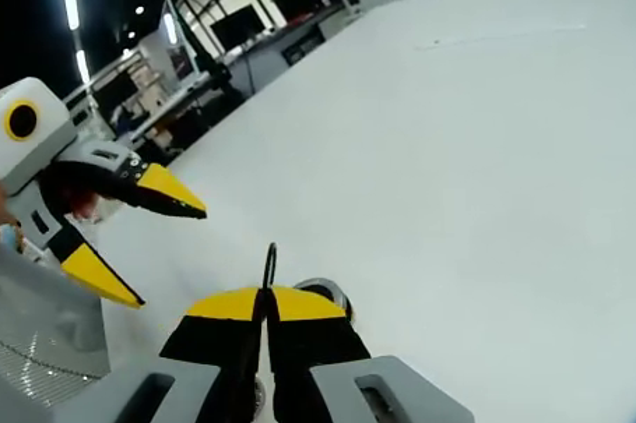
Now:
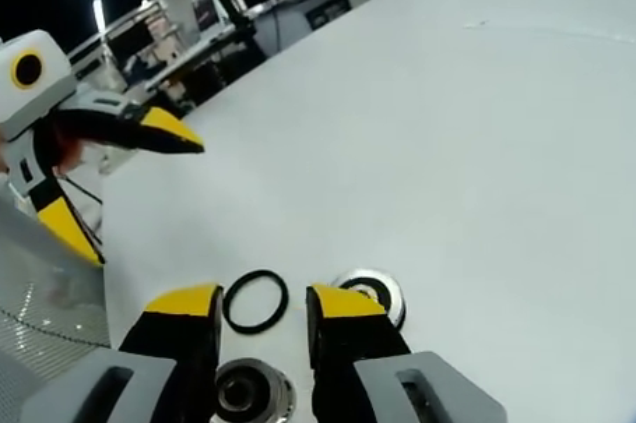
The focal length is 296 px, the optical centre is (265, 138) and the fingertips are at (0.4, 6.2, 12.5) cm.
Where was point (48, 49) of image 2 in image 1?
[42, 97]
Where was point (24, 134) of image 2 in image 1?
[28, 187]
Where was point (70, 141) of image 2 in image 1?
[79, 194]
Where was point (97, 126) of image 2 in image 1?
[96, 182]
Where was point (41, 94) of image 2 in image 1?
[39, 145]
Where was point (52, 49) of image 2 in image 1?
[46, 97]
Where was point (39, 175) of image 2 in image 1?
[55, 225]
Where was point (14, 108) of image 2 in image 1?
[13, 161]
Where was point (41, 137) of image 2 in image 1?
[47, 189]
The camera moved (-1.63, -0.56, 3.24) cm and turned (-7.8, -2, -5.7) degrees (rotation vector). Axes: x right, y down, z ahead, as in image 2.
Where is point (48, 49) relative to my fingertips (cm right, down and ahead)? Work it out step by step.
Same point in image 1: (42, 97)
Lens distortion: too large to triangulate
Depth by eye ≈ 17.0 cm
Right of the camera ≈ -16.2 cm
Down from the camera ≈ -6.7 cm
Offset = (right, down, depth) - fingertips = (-16.2, -6.7, 17.0) - (0.4, 6.2, 12.5) = (-16.6, -12.9, 4.5) cm
Between the fingers? no
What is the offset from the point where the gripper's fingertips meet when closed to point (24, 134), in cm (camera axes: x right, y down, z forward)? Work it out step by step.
Same point in image 1: (28, 187)
Lens distortion: too large to triangulate
Depth by eye ≈ 16.6 cm
Right of the camera ≈ -17.9 cm
Down from the camera ≈ -0.3 cm
Offset = (right, down, depth) - fingertips = (-17.9, -0.3, 16.6) - (0.4, 6.2, 12.5) = (-18.3, -6.5, 4.1) cm
Between the fingers? no
